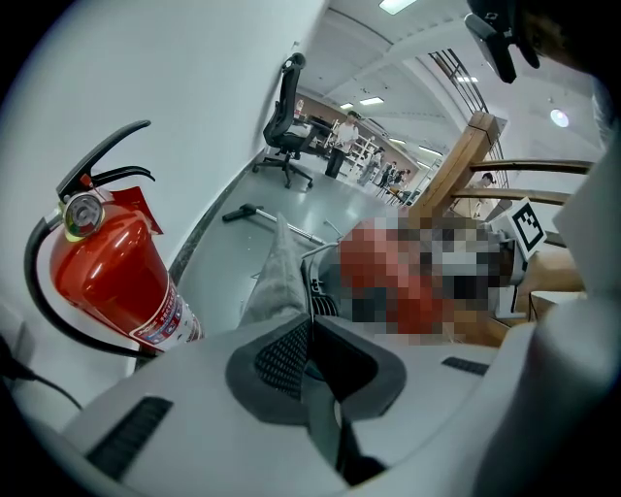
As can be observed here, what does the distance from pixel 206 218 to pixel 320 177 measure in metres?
1.949

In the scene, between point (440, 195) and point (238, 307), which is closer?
point (238, 307)

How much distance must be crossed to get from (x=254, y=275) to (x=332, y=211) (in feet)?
3.282

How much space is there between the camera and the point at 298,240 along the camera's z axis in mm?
801

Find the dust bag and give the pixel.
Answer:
[277,277]

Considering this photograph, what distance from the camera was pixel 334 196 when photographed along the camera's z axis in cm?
170.8

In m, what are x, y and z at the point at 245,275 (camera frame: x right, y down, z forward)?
(-0.249, 0.115, 0.531)

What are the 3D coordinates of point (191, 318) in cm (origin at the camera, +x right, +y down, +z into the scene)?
(-25.4, 15.9, 24.5)

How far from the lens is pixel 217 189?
2.111ft

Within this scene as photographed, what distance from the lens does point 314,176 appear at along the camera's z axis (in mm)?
2047

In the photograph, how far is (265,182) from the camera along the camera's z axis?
122.9 centimetres

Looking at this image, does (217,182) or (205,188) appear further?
(217,182)

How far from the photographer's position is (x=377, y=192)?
453.4cm

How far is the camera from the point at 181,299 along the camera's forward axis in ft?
0.676

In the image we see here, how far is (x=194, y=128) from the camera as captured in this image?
274 mm

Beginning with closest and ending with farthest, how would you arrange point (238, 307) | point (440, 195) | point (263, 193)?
point (238, 307)
point (440, 195)
point (263, 193)

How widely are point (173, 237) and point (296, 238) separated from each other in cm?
56.9

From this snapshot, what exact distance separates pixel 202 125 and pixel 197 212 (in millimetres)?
314
